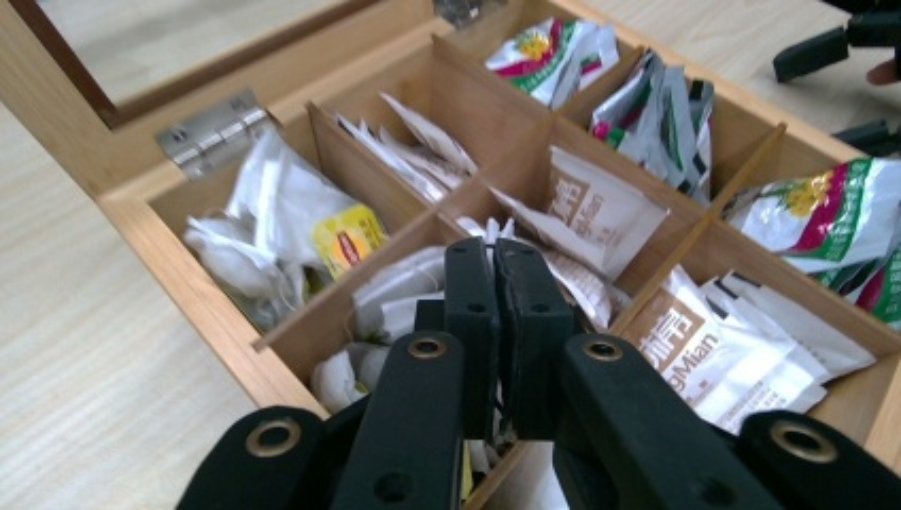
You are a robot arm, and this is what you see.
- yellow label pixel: 349,241
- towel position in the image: Not in this picture.
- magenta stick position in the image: Not found.
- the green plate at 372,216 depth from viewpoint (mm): Not found.
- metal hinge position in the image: 213,128
